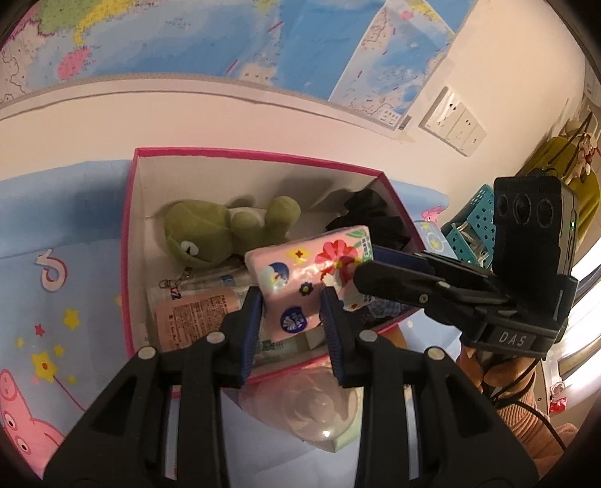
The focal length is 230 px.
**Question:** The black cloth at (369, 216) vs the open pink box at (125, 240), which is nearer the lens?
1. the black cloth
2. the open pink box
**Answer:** 2.

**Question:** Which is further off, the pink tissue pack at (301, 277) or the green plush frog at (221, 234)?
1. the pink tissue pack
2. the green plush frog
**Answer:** 2.

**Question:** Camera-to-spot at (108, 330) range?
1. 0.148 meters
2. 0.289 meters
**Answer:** 1.

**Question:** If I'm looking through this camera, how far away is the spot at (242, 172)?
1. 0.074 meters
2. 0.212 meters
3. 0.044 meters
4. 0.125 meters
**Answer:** 2.

